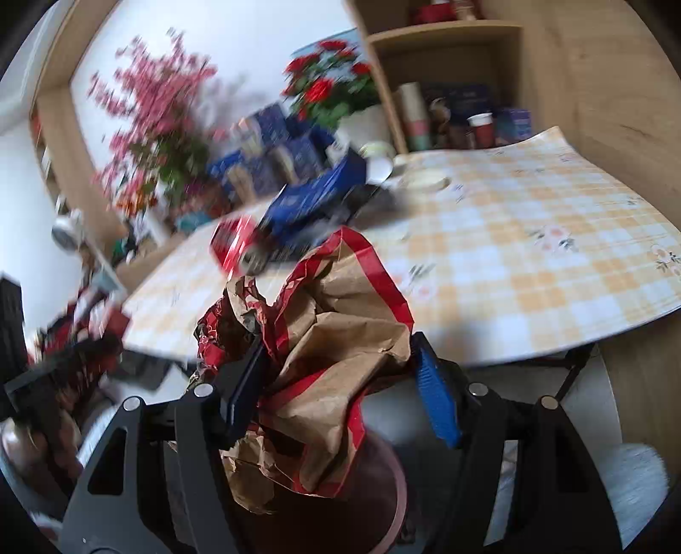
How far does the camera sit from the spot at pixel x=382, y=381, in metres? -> ~0.101 metres
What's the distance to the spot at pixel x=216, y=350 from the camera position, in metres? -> ~0.116 metres
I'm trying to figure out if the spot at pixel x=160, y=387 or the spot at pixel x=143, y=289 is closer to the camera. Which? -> The spot at pixel x=143, y=289
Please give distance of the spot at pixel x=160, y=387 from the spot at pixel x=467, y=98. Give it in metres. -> ~1.785 metres
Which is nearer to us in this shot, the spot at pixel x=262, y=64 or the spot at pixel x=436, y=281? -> The spot at pixel x=436, y=281
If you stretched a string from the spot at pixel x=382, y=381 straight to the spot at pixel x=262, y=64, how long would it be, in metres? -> ~1.204 metres
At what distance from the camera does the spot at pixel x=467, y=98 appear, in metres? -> ~0.672 metres
